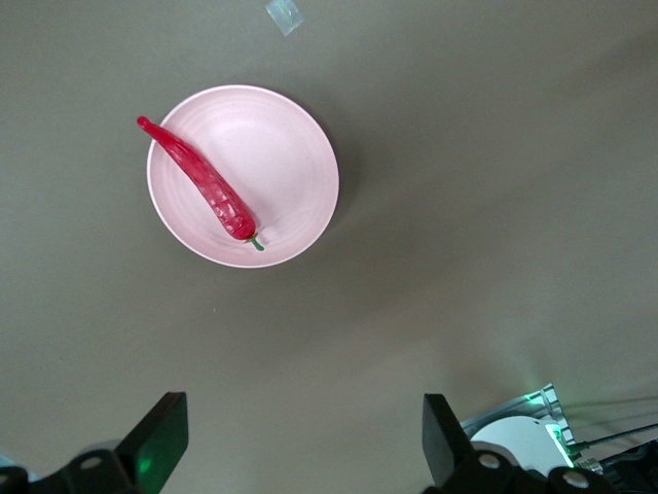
What is the depth value of the point at [299, 185]? Approximately 0.443m
Guess how far the point at [561, 244] is from the lens. Approximately 0.518m
Depth of the point at [544, 69] from the viewer? Approximately 0.418m
Camera-to-point at [509, 305] range? Approximately 0.556m
Seen from the camera, which is farther off, the point at [23, 114] or the point at [129, 253]? The point at [129, 253]
